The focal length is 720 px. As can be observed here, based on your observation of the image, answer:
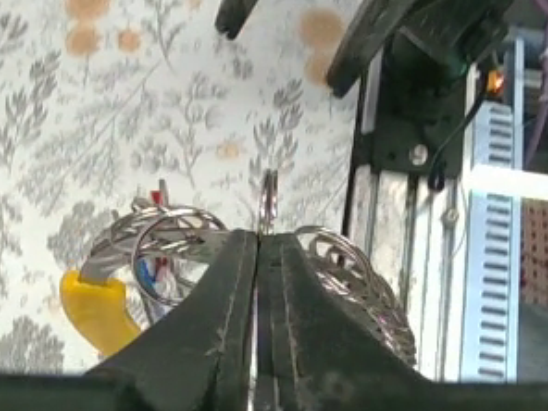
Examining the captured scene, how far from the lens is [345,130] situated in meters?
0.58

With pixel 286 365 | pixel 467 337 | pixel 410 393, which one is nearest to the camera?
pixel 410 393

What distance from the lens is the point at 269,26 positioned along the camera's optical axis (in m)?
0.61

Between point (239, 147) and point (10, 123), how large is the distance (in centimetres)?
18.5

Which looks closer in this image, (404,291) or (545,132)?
(404,291)

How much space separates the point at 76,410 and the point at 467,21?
46.8 centimetres

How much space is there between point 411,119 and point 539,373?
0.688 ft

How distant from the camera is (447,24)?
0.47 metres

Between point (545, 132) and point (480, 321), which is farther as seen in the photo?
point (545, 132)

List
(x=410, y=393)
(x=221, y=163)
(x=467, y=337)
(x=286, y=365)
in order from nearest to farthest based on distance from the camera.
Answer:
(x=410, y=393) < (x=286, y=365) < (x=467, y=337) < (x=221, y=163)

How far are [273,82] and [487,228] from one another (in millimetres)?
206

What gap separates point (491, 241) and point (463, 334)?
0.07 metres

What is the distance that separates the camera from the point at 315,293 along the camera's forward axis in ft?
0.34

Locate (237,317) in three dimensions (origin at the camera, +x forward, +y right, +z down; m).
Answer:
(0.095, -0.005, 0.014)

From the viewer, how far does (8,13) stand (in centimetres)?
60.5

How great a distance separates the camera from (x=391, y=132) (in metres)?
0.57

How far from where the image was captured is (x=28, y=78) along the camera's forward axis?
1.917ft

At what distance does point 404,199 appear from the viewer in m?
0.56

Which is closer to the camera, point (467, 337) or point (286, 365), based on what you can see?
point (286, 365)

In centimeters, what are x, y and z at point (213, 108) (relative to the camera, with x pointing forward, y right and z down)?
(58.1, -4.9, -7.9)

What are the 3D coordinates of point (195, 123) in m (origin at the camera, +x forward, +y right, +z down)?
(0.576, -0.063, -0.067)

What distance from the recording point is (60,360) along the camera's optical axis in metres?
0.51

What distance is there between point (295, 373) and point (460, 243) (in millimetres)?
491
